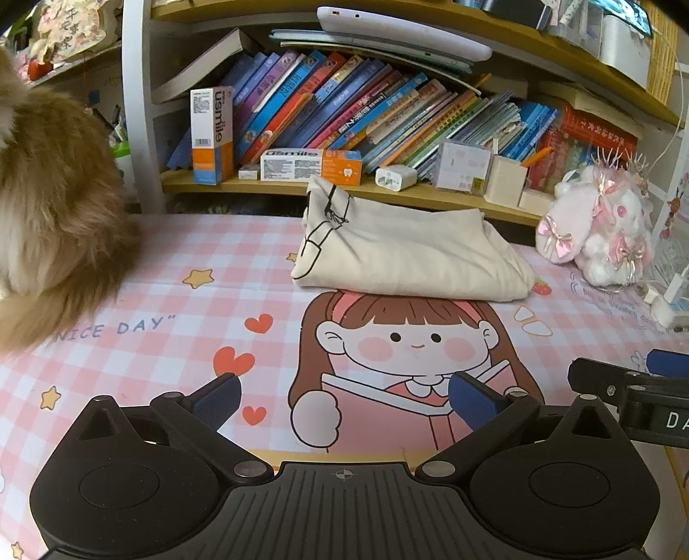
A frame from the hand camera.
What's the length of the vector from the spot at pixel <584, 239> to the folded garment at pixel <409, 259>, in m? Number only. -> 0.286
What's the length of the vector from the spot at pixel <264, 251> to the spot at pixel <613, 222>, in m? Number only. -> 0.471
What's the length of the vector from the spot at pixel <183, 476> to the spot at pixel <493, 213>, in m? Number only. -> 0.490
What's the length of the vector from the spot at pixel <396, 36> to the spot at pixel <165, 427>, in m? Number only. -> 0.426
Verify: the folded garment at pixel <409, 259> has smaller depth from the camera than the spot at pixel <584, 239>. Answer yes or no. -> yes
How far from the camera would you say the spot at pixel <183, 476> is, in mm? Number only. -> 53
